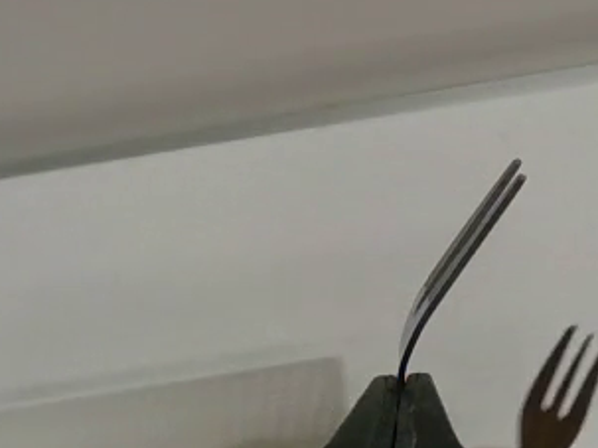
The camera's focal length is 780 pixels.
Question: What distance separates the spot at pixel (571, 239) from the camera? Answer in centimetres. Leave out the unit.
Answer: 43.9

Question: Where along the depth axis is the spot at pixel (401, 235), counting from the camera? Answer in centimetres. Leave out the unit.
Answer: 47.0

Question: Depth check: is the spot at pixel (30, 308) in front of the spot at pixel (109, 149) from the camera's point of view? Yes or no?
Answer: Yes

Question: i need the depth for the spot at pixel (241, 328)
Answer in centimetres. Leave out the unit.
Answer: 46.0

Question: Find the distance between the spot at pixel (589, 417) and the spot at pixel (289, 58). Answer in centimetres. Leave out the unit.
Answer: 29.9

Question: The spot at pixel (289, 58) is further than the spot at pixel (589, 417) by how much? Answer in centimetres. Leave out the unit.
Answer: 15.3

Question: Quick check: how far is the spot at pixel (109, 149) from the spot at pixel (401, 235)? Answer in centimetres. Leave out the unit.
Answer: 23.3

